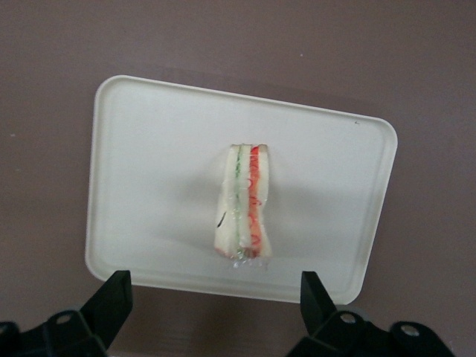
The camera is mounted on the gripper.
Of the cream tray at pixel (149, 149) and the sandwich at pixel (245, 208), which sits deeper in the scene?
That would be the cream tray.
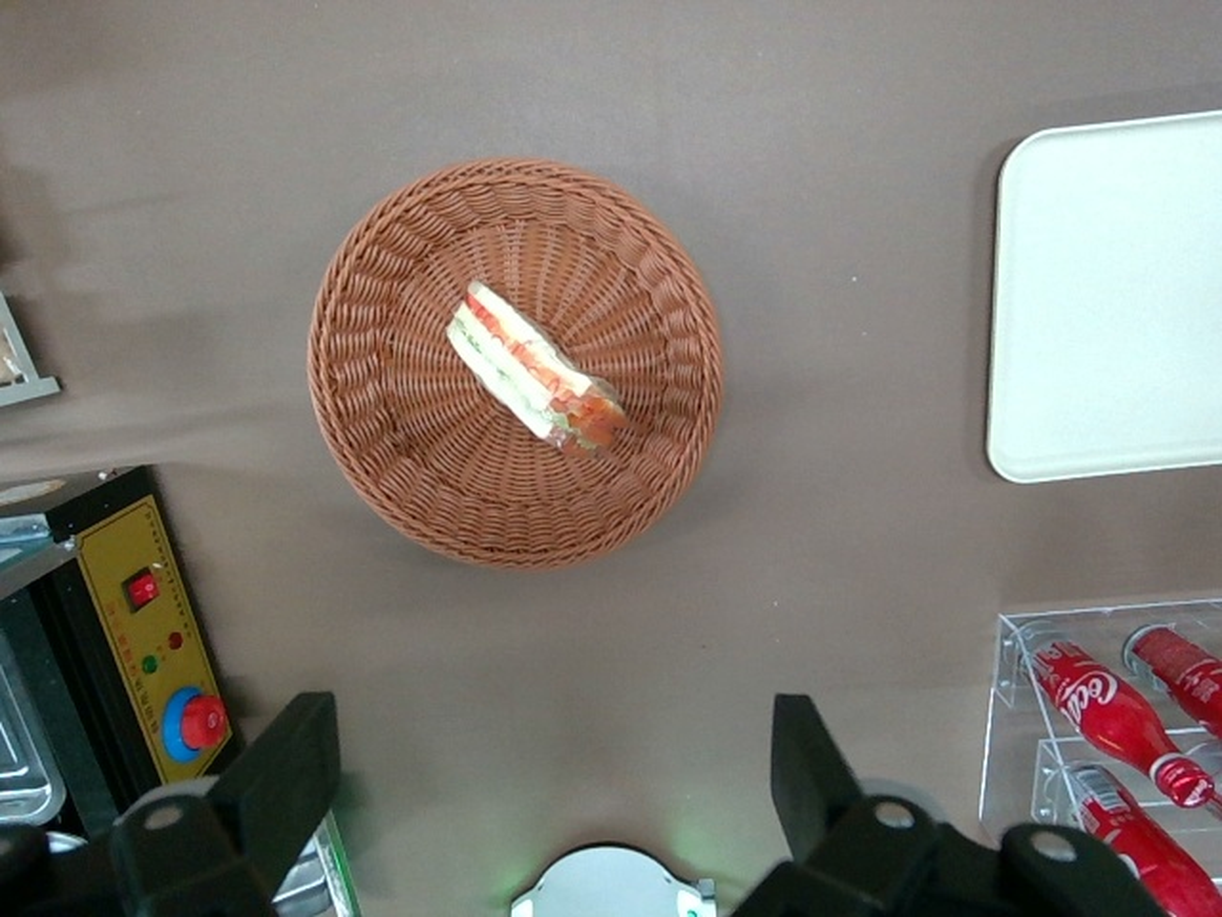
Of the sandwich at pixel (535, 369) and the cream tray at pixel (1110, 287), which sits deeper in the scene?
That would be the cream tray.
